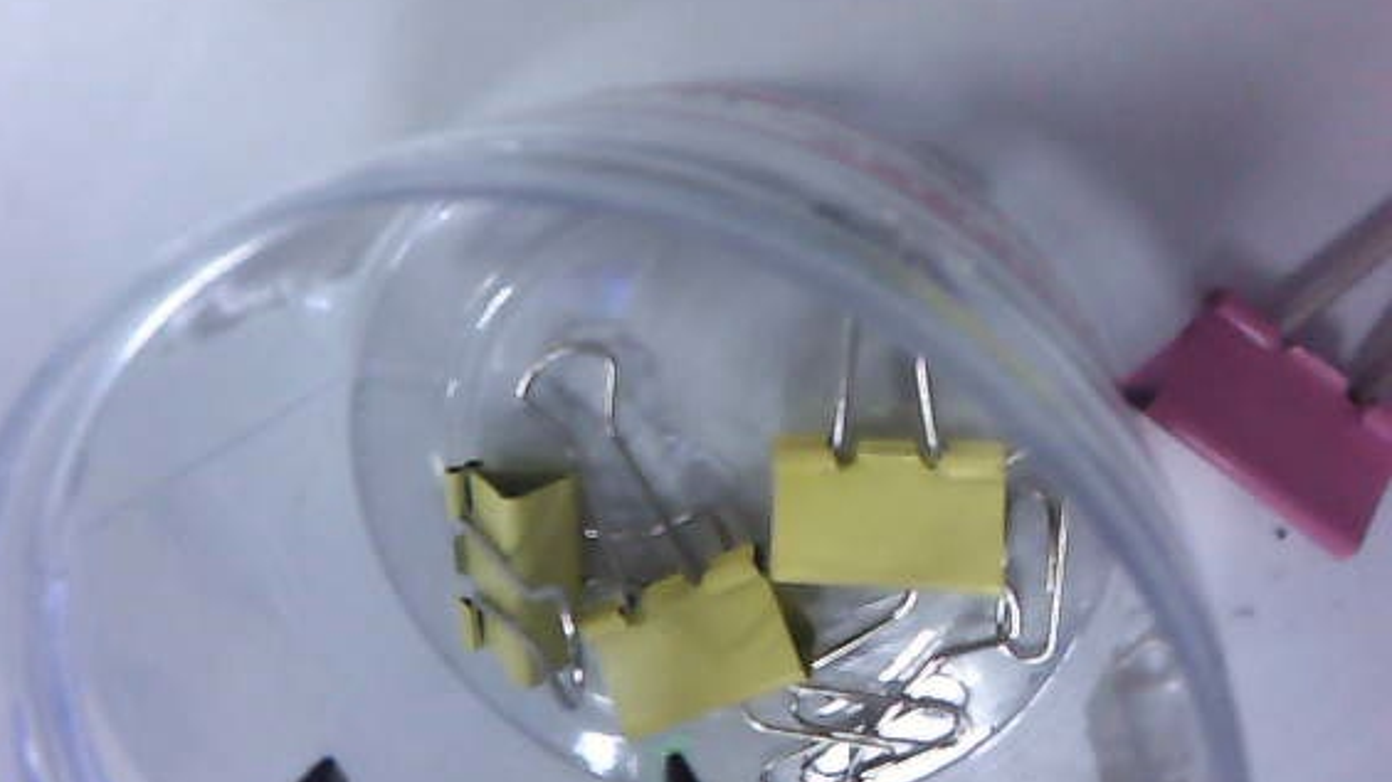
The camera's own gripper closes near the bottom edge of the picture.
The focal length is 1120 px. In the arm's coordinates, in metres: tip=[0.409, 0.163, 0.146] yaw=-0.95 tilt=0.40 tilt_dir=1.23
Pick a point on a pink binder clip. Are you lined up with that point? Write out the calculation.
Pink binder clip: at (1296, 425)
Going straight down, the gripper lands at: (653, 530)
Gap right in the picture ~ 0.070 m
Gap up in the picture ~ 0.024 m
Picture right, in the arm's axes = (cos(yaw), sin(yaw)) = (cos(-0.95), sin(-0.95)) = (0.582, -0.813)
Picture up, in the arm's axes = (-sin(yaw), cos(yaw)) = (0.813, 0.582)
Move = gap right * picture right + gap up * picture up = 0.070 * (0.582, -0.813) + 0.024 * (0.813, 0.582) = (0.060, -0.043) m
Goal = tip + move = (0.409, 0.163) + (0.060, -0.043) = (0.469, 0.120) m
Length of the move = sqrt(0.060**2 + (-0.043)**2) = 0.074 m
Lined up (within 0.02 m)? 0.074 >= 0.02, so no
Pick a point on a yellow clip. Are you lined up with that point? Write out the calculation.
Yellow clip: at (709, 645)
Going straight down, the gripper lands at: (653, 530)
Gap right in the picture ~ 0.009 m
Gap up in the picture ~ -0.011 m
Picture right, in the arm's axes = (cos(yaw), sin(yaw)) = (cos(-0.95), sin(-0.95)) = (0.582, -0.813)
Picture up, in the arm's axes = (-sin(yaw), cos(yaw)) = (0.813, 0.582)
Move = gap right * picture right + gap up * picture up = 0.009 * (0.582, -0.813) + (-0.011) * (0.813, 0.582) = (-0.004, -0.014) m
Goal = tip + move = (0.409, 0.163) + (-0.004, -0.014) = (0.405, 0.149) m
Length of the move = sqrt((-0.004)**2 + (-0.014)**2) = 0.015 m
Lined up (within 0.02 m)? 0.015 < 0.02, so yes
